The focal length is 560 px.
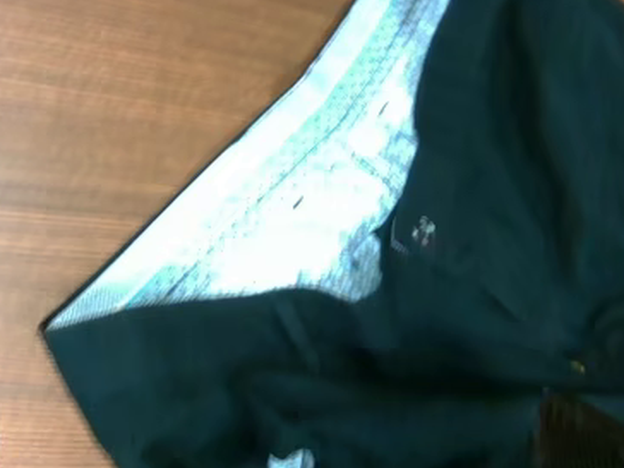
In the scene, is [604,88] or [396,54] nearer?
[396,54]

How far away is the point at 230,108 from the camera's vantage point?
311 millimetres

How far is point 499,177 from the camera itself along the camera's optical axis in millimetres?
374

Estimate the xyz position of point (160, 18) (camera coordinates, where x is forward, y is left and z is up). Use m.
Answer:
(0.299, 0.084, 0.120)

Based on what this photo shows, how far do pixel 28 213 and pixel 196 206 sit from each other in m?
0.085

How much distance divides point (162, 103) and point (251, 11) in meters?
0.078

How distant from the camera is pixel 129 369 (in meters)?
0.279

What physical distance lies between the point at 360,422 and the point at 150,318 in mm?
130

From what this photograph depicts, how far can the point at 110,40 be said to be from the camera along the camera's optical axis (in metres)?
0.288

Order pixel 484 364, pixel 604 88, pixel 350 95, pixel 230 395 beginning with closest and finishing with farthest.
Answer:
pixel 230 395
pixel 350 95
pixel 484 364
pixel 604 88

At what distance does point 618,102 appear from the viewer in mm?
412

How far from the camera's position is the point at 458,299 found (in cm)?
35.2

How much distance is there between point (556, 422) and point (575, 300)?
0.329 meters

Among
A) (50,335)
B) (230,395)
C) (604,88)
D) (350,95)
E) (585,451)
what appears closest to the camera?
(585,451)

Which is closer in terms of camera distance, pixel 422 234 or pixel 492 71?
pixel 422 234

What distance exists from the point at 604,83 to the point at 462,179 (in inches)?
5.48

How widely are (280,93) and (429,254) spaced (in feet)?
0.435

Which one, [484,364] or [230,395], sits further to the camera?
[484,364]

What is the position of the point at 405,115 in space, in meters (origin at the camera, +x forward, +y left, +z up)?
(0.348, -0.057, 0.073)

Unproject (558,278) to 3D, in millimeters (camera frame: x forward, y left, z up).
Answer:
(386, -163, -29)

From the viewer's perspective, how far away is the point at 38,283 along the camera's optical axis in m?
0.267

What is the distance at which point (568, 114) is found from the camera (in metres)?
0.387

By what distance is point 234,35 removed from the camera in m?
0.314
